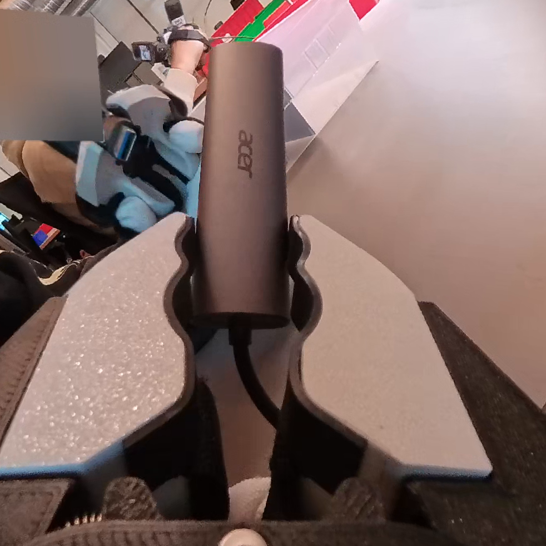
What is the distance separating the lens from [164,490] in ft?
0.68

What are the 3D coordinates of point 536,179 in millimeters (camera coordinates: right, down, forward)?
(134, -50, 238)

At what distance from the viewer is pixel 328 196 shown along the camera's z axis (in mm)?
390

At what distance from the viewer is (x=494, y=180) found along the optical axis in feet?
0.85

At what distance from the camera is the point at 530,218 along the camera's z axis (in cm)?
22.3

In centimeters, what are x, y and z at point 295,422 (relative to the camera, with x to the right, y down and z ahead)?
(0.3, 2.5, 7.8)

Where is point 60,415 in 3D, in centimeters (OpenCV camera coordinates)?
(-3.3, 2.2, 6.9)

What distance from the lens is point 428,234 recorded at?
267mm

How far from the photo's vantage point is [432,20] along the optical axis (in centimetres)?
50.7

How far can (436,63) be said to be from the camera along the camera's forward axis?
1.376 feet

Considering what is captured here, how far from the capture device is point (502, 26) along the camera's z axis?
0.38m

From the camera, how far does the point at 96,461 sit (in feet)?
0.21
